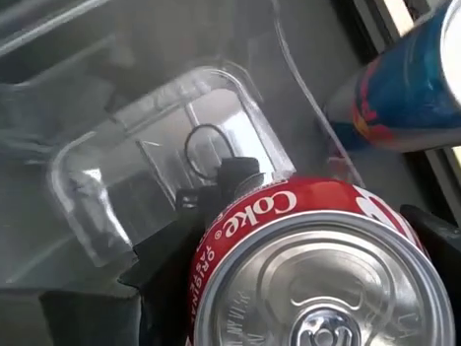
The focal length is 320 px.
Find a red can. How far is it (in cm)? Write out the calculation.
Position in the image: (312, 272)
Endpoints: (192, 261), (430, 261)
Apparent size = 430 - 192 = 238 px
Physical size: about 5.2 cm
Depth = focal length * physical size / apparent size = 320 * 5.2 / 238 = 7.0 cm
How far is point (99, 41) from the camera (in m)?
0.22
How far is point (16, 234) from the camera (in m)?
0.21
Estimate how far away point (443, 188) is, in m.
0.21
